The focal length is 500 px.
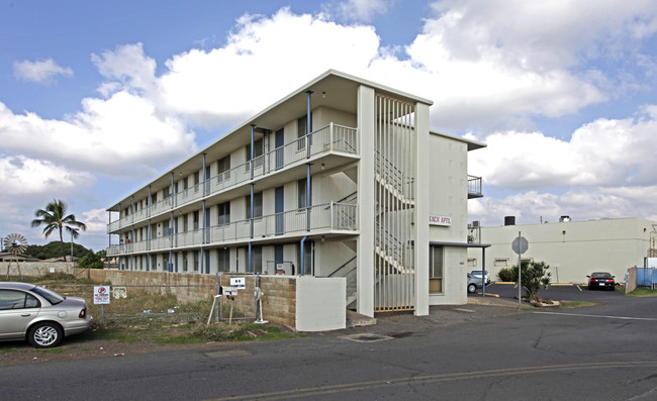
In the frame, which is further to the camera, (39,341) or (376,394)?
(39,341)

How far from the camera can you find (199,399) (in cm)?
680

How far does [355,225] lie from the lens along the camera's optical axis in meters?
17.2

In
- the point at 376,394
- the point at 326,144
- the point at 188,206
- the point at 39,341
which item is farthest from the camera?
the point at 188,206

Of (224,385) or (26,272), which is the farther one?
(26,272)

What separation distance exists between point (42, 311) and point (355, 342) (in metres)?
7.07

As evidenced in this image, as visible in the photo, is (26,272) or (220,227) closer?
(220,227)

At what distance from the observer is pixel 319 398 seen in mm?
6867

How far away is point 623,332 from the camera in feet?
43.9

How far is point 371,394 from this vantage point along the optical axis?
711 centimetres

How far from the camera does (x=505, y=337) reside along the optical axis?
12641 millimetres

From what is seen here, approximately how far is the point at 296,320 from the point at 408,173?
7973 millimetres

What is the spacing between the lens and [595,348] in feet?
35.9

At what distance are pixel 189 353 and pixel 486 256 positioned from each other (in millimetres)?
42423

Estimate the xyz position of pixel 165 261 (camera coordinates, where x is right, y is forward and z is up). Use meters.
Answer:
(-12.88, 39.34, -4.79)

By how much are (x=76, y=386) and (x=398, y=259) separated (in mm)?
12691

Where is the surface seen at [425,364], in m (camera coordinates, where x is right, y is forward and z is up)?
(1.80, 9.30, -3.06)

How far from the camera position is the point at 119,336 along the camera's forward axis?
12.3 meters

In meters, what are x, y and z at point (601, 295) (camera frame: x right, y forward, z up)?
(16.20, 29.55, -5.63)

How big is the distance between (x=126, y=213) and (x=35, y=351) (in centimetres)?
4697

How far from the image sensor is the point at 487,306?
21188 mm

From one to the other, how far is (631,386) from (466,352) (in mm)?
3487

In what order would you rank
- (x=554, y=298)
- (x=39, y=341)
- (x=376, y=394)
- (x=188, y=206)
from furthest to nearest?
(x=188, y=206), (x=554, y=298), (x=39, y=341), (x=376, y=394)
